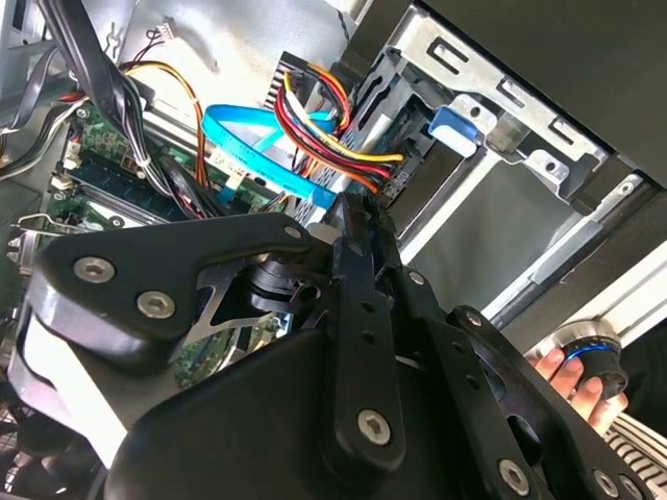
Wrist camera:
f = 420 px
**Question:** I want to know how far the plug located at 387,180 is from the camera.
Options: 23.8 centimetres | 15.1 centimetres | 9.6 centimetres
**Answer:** 15.1 centimetres

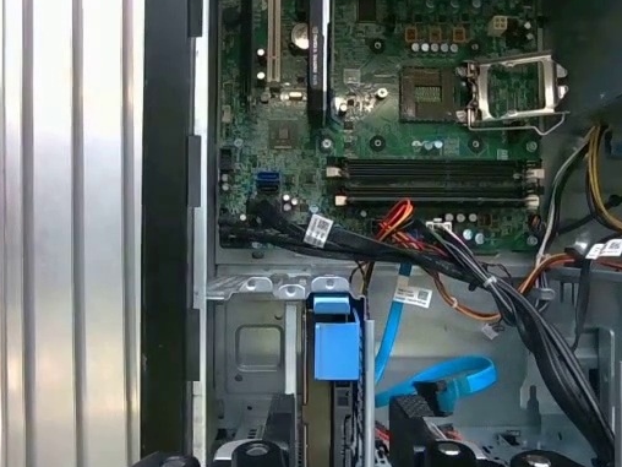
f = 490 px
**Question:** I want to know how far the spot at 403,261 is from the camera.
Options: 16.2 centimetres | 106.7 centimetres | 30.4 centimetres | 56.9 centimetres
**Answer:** 30.4 centimetres

